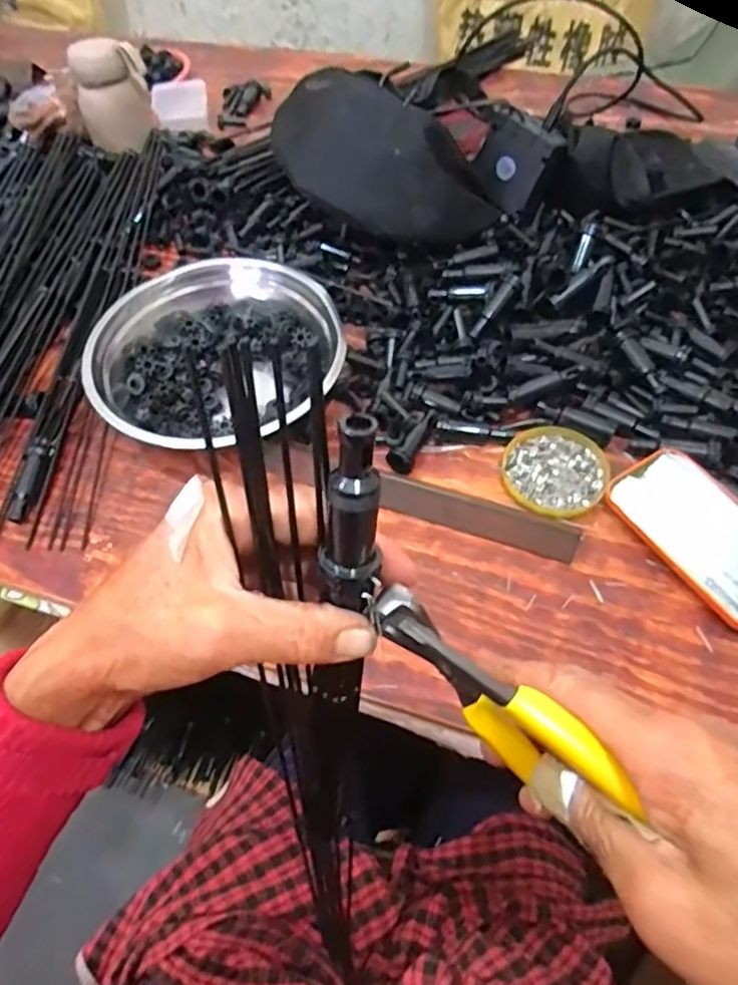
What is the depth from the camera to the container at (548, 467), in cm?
53.2
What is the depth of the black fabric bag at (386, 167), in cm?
64.7
